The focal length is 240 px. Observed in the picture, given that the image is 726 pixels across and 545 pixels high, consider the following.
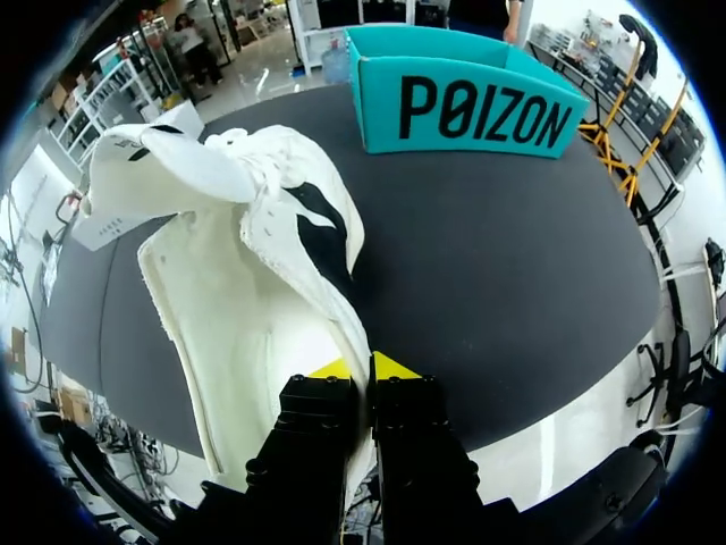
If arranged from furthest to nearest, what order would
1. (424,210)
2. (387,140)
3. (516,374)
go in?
(387,140) → (424,210) → (516,374)

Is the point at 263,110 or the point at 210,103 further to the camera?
the point at 210,103

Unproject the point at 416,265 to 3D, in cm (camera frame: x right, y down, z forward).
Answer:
(5.8, -0.3, 26.3)

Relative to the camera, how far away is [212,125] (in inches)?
17.24

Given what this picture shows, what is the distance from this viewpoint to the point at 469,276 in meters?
0.255

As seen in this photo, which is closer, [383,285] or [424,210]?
[383,285]

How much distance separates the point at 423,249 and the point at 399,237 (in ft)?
0.101

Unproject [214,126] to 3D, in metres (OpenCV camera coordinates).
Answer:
(-0.370, -0.349, 0.433)

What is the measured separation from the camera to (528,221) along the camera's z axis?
280 mm

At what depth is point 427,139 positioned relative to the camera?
1.026 ft

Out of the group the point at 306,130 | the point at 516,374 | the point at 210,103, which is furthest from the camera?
the point at 210,103

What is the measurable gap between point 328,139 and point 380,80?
15.8 centimetres

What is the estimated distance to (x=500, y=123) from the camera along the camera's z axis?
0.276 meters

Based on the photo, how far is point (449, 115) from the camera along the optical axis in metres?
0.271

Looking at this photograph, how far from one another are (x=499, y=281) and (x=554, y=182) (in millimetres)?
254

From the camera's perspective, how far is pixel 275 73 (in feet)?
7.517

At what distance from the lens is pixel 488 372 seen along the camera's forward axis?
21.2cm

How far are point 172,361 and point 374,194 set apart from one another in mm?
359

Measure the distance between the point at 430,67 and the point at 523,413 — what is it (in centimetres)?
41.4

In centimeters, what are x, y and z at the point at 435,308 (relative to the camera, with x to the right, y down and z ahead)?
(7.4, 4.3, 24.4)

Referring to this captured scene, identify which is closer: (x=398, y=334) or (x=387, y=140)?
(x=398, y=334)

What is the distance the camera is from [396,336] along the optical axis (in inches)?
9.24

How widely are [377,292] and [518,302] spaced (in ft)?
0.555
